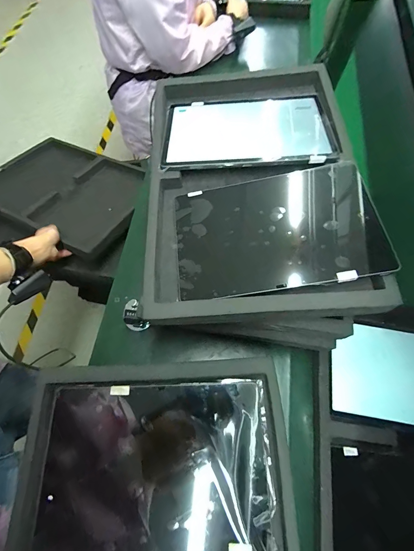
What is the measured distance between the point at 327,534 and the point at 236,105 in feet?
2.16

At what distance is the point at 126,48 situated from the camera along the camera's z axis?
0.80 metres

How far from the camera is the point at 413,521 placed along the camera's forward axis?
405mm

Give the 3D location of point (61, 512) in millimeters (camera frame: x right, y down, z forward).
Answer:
(-212, 344, 412)

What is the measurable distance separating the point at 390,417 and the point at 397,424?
12 millimetres

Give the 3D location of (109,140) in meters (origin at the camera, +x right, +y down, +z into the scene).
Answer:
(-0.605, -0.846, 1.698)

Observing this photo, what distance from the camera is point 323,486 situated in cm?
40.0

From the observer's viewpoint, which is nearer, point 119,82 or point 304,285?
point 304,285

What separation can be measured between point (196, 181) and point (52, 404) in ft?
1.16

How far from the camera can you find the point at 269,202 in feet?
1.22

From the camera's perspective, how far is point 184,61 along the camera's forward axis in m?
0.76

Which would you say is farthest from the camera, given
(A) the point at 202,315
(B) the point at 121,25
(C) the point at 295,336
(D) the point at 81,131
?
(D) the point at 81,131

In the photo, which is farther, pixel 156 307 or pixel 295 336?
pixel 295 336

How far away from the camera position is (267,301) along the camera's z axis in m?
0.32

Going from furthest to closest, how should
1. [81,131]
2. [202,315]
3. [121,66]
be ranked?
[81,131]
[121,66]
[202,315]

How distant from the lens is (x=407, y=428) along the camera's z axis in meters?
0.45

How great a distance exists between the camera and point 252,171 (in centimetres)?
39.5

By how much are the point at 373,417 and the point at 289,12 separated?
1238 mm

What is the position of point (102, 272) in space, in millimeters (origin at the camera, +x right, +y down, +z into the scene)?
(-258, -9, 686)

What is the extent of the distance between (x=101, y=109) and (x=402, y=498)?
2.40 m

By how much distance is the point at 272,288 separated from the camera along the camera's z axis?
1.076 ft

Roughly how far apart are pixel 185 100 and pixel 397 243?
526 millimetres
